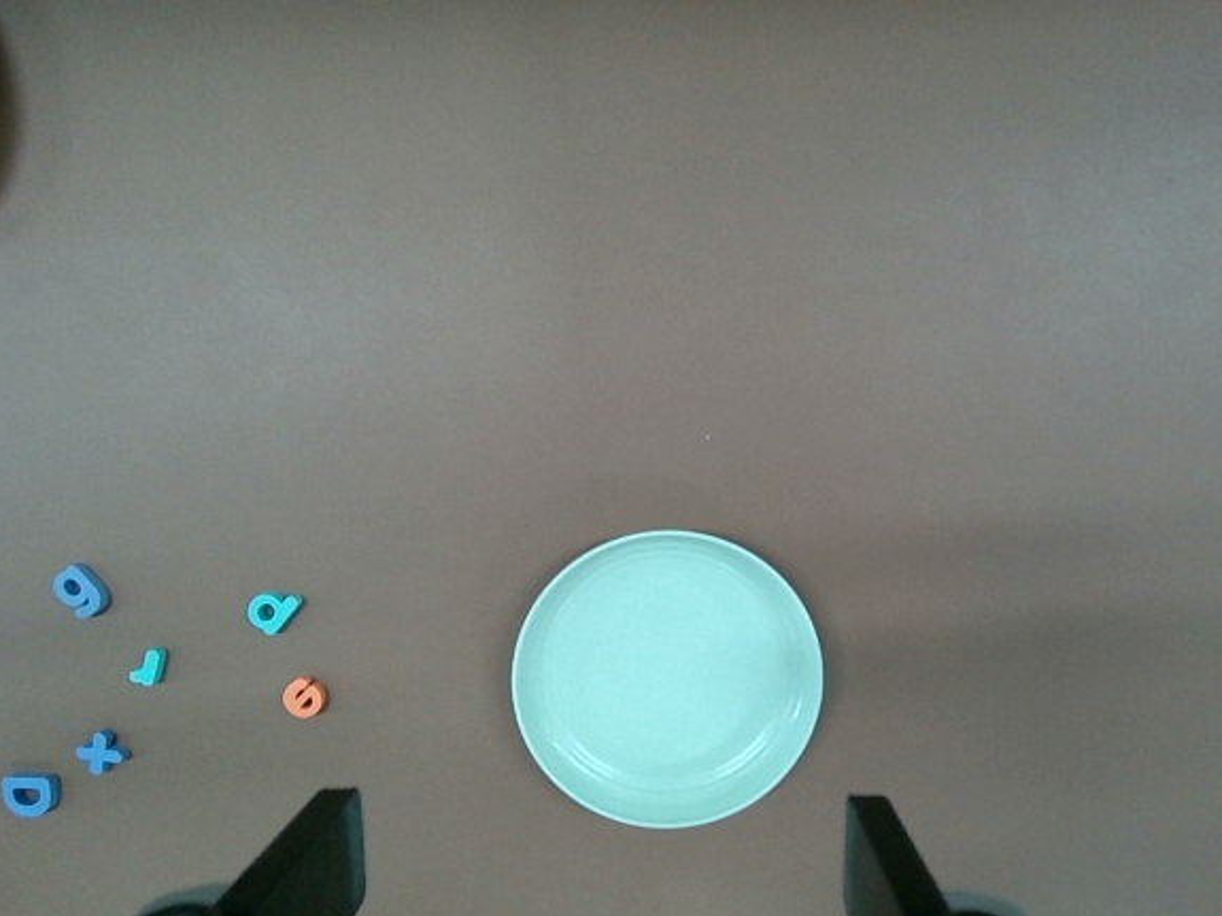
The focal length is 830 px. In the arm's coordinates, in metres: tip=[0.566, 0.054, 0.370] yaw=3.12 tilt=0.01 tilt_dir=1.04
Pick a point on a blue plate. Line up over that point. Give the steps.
Blue plate: at (668, 657)
Spot straight below the gripper: (645, 539)
Offset right in the picture: about 0.014 m
Offset up in the picture: about -0.082 m
Picture right, in the arm's axes = (cos(yaw), sin(yaw)) = (cos(3.12), sin(3.12)) = (-1.000, 0.022)
Picture up, in the arm's axes = (-sin(yaw), cos(yaw)) = (-0.022, -1.000)
Move = offset right * picture right + offset up * picture up = 0.014 * (-1.000, 0.022) + (-0.082) * (-0.022, -1.000) = (-0.012, 0.082) m
New position = tip + move = (0.566, 0.054) + (-0.012, 0.082) = (0.554, 0.136) m
Length of the move = sqrt((-0.012)^2 + 0.082^2) = 0.083 m
Lined up before moving (within 0.02 m)? 0.083 >= 0.02, so no
